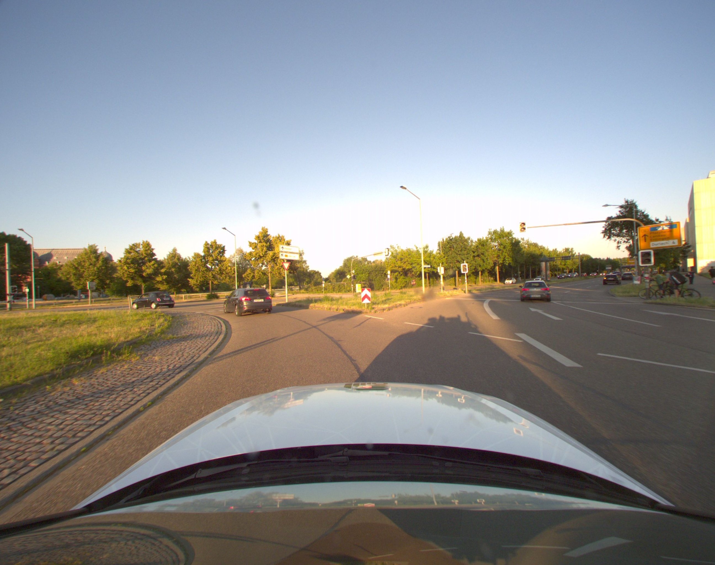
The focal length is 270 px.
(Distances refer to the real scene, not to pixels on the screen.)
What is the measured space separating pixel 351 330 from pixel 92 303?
5870 centimetres

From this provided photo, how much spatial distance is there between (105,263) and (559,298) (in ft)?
215

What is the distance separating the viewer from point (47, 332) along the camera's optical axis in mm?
8621

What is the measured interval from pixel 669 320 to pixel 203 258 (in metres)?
46.4

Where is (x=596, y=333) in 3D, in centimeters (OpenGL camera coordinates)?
(634, -139, -726)

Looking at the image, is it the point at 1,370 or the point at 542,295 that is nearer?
the point at 1,370

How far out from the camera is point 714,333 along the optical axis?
22.3 ft

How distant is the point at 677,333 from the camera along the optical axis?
6984 millimetres

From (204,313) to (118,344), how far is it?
1139 cm

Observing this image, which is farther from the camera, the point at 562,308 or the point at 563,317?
the point at 562,308

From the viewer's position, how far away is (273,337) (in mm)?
7878

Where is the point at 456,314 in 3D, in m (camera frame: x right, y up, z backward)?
(4.23, -1.48, -11.99)

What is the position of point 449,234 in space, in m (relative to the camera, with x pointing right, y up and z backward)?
(16.17, 8.59, -49.69)

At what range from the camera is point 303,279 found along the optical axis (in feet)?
229

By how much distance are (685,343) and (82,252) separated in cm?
6618

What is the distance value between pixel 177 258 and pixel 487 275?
74433 mm

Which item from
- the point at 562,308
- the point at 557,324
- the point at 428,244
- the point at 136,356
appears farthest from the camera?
the point at 428,244

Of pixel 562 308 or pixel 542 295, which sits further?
pixel 542 295

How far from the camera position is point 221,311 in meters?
17.9

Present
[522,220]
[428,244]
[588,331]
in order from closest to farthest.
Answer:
[588,331], [522,220], [428,244]

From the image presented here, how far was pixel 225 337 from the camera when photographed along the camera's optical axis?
794cm

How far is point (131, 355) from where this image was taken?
5701mm

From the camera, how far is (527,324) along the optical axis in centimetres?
880
